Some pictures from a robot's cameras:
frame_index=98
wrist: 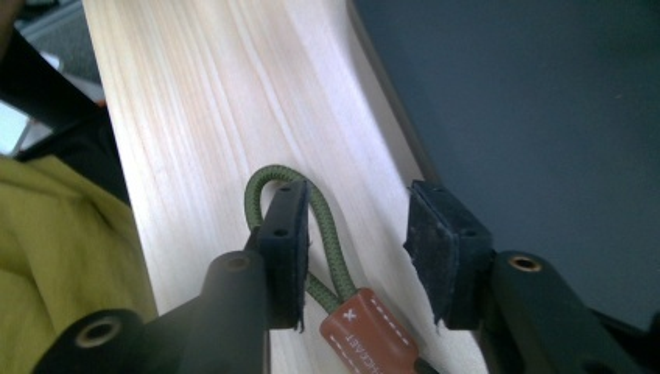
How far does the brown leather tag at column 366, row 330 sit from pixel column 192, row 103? 135mm.
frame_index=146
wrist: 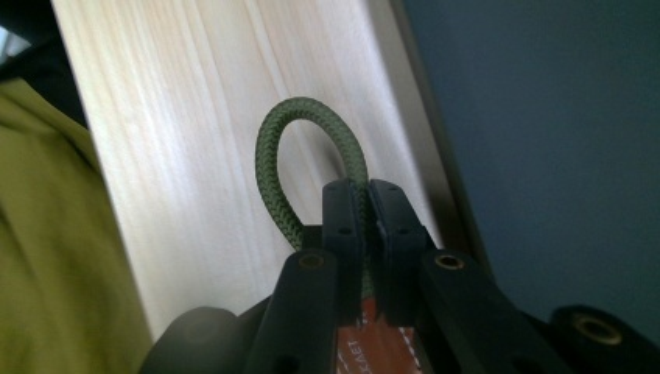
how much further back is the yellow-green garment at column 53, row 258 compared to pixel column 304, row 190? 48mm.
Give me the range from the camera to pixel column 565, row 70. 113mm.
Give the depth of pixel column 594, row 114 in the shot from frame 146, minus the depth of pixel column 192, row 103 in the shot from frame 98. -60mm.
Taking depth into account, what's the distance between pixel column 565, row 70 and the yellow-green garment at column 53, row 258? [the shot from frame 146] 248mm.
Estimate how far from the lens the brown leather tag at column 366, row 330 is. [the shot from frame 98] 128mm.
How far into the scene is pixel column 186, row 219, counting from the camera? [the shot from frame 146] 139mm.
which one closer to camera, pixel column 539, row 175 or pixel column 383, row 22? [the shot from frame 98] Pixel column 539, row 175.
